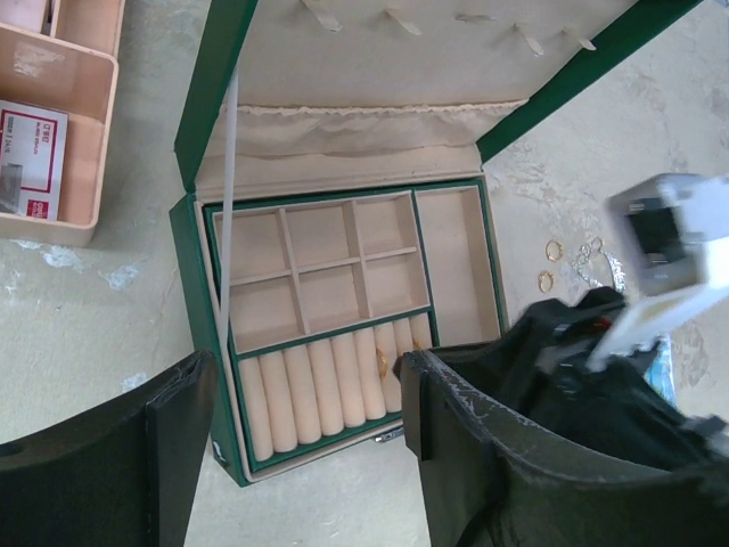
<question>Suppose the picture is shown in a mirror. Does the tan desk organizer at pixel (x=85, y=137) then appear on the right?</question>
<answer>yes</answer>
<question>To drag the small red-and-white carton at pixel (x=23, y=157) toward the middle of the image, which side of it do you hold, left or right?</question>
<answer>right</answer>
